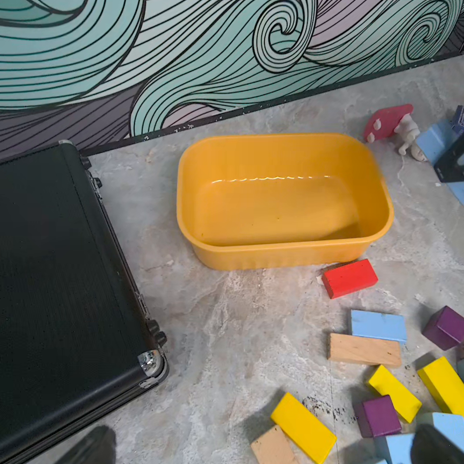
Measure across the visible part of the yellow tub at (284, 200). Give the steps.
Physical span ≈ 16.4 cm
Opposite edges: (280, 134), (288, 266)
Span in pixels = √((288 - 280)² + (266 - 134)²) = 132 px
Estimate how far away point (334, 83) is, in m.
0.59
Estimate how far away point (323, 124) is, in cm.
50.7
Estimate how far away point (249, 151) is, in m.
0.40
